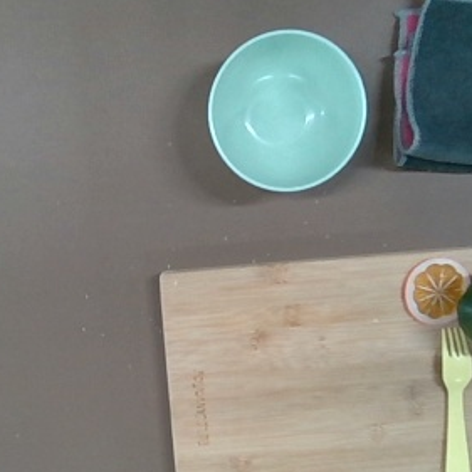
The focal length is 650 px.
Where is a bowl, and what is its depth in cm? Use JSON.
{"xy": [288, 106], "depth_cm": 52.4}
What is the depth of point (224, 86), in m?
0.50
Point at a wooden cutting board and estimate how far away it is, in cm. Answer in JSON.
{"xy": [306, 385], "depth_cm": 56.1}
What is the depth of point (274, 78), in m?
0.52
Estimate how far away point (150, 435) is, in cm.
58.3
